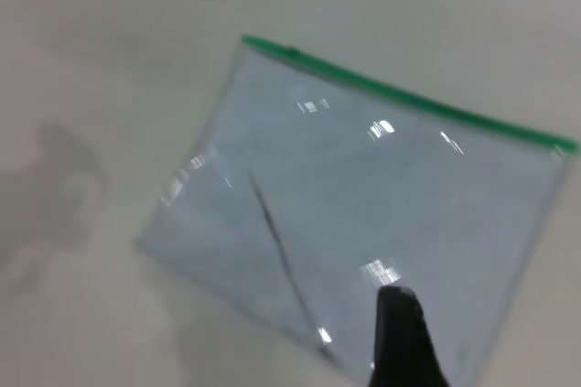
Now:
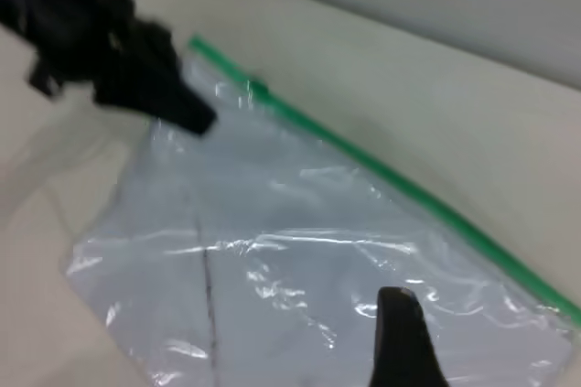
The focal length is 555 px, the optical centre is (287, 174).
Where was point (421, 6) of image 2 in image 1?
out of view
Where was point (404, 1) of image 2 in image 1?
out of view
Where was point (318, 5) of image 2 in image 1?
out of view
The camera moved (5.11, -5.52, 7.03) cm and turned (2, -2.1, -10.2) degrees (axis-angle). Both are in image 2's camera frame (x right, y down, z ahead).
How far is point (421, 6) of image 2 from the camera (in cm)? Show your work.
Match in image 1: out of view, so can't triangulate
Depth by eye ≈ 51.3 cm
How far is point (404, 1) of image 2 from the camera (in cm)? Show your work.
Match in image 1: out of view, so can't triangulate
Depth by eye ≈ 52.3 cm
